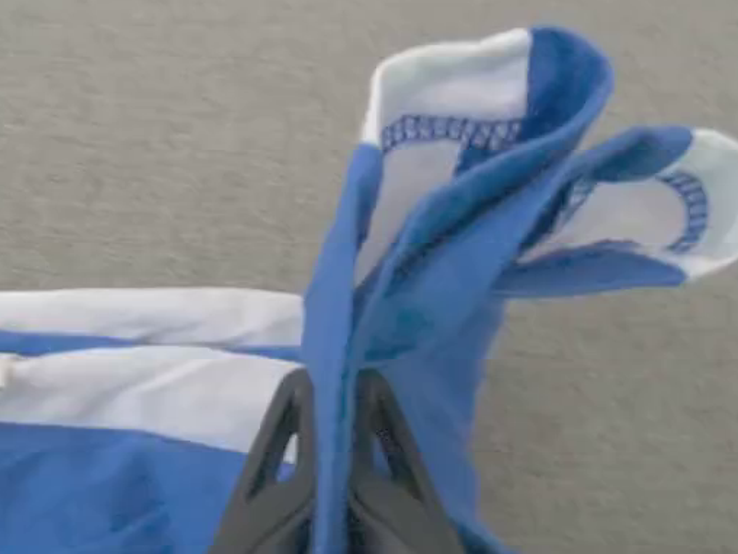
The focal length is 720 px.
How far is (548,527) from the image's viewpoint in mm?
188

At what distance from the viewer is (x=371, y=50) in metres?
0.286

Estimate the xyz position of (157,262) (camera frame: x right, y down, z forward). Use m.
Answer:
(-0.066, -0.005, 0.224)

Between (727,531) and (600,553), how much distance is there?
0.118 ft

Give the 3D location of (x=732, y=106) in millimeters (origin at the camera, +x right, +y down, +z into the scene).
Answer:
(135, -63, 277)

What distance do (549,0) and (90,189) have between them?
0.654 ft

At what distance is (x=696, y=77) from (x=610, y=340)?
128 millimetres

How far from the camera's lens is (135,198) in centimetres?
23.8

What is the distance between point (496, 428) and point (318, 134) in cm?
12.1

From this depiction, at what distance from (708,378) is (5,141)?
243mm

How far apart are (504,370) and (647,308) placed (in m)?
0.051

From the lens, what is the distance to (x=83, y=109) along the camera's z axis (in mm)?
260

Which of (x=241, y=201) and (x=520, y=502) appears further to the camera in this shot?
(x=241, y=201)

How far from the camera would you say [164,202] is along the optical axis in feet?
0.778

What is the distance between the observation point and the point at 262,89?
270 mm

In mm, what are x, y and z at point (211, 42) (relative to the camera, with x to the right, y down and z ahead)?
(-61, -90, 284)

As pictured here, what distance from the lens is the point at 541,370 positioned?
212 millimetres

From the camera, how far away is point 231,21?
0.958 feet

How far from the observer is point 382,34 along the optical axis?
0.958 feet

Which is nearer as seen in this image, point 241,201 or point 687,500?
point 687,500
